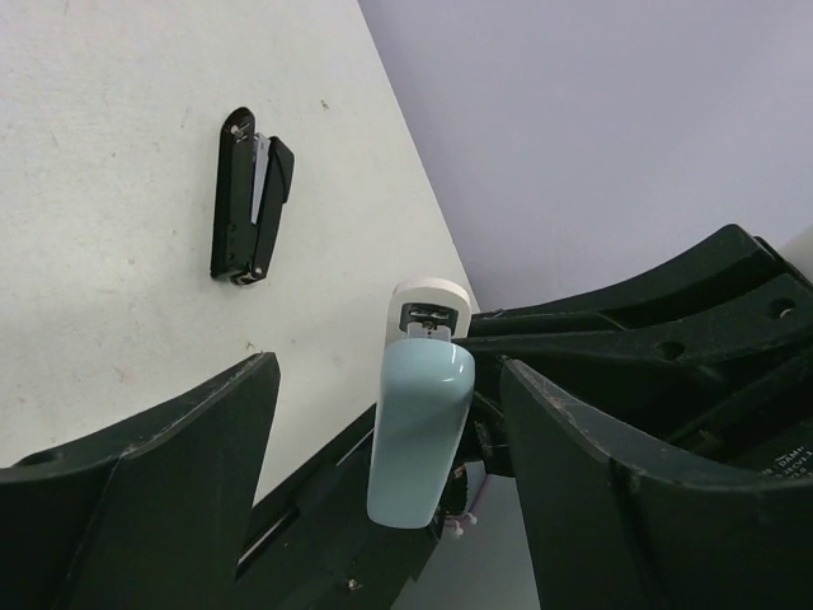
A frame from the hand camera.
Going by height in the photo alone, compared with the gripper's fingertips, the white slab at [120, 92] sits higher.
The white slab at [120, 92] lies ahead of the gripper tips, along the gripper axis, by 26.4 cm.
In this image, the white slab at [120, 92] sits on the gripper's left.
